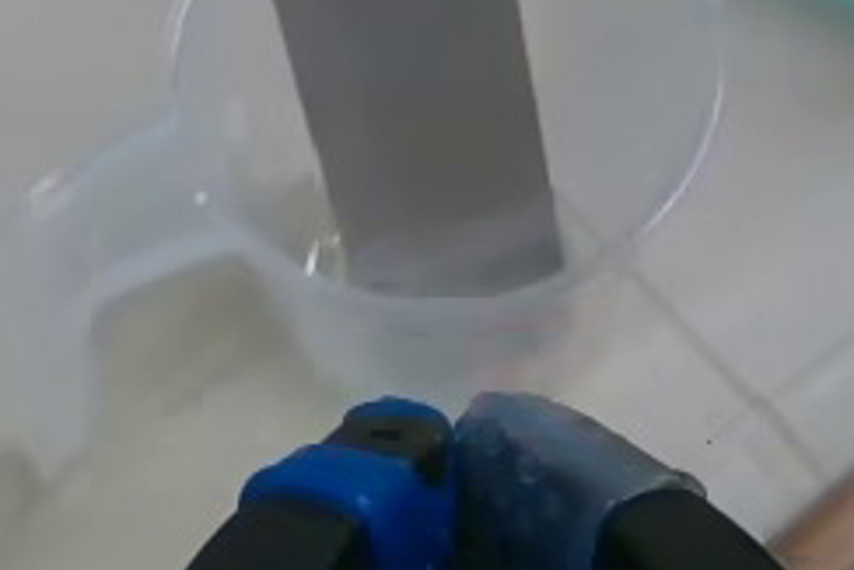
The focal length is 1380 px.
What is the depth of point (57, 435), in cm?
29.6
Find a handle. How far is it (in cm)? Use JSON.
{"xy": [117, 222], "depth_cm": 31.6}
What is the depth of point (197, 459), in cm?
29.4
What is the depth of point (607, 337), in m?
0.304
